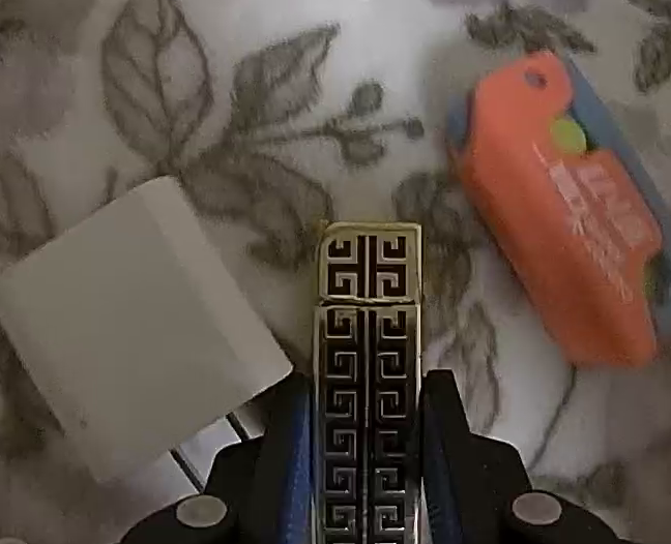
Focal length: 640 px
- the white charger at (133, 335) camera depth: 10.5cm
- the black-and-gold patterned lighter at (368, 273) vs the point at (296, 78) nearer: the black-and-gold patterned lighter at (368, 273)
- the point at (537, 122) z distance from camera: 12.7cm
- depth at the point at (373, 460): 11.5cm
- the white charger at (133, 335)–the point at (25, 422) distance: 4.1cm
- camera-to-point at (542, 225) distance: 12.5cm
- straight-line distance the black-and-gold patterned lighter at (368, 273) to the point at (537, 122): 4.9cm
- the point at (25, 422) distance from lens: 12.1cm
